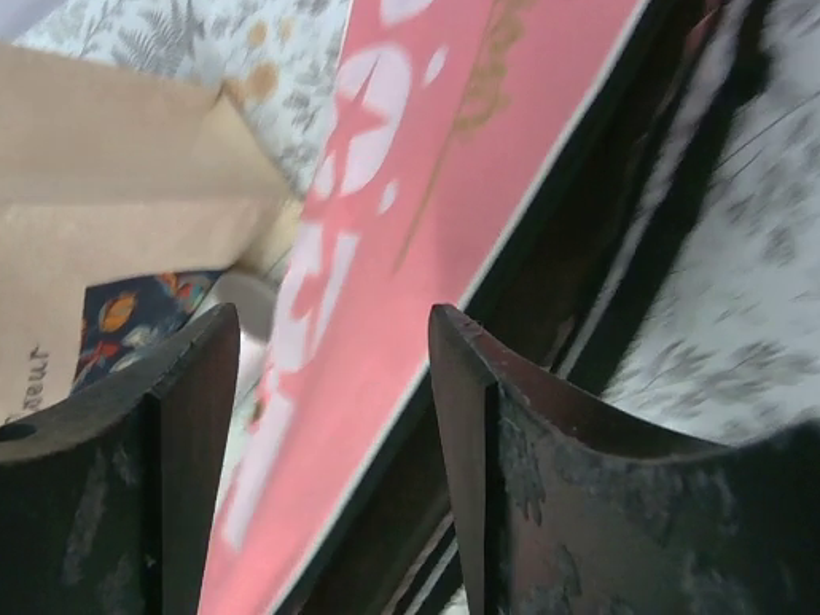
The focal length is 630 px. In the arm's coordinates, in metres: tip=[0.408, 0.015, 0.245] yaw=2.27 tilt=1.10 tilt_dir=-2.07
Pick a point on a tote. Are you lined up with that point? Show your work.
Tote: at (34, 184)
Spot straight below the gripper: (576, 311)
Error right in the image ≈ -0.223 m
Error up in the image ≈ 0.067 m
Image right, in the arm's axes = (cos(yaw), sin(yaw)) = (cos(2.27), sin(2.27)) = (-0.644, 0.765)
Image up, in the arm's axes = (-sin(yaw), cos(yaw)) = (-0.765, -0.644)
Move = error right × image right + error up × image up = -0.223 × (-0.644, 0.765) + 0.067 × (-0.765, -0.644) = (0.092, -0.214) m
Target = tip + move = (0.408, 0.015) + (0.092, -0.214) = (0.500, -0.199) m
Distance to move = √(0.092² + (-0.214)²) = 0.233 m
Lined up (within 0.02 m)? 0.233 ≥ 0.02, so no
